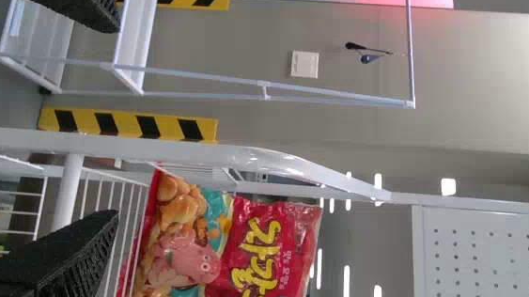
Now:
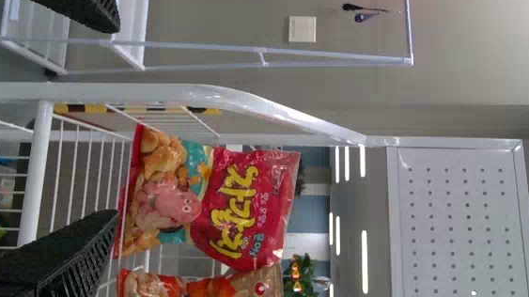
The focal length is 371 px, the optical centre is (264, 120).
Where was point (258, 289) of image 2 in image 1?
out of view
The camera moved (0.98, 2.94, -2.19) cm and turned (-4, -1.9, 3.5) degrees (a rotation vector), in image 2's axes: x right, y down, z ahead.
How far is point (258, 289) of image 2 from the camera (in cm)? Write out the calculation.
Same point in image 1: out of view, so can't triangulate
Depth ≈ 43.4 cm
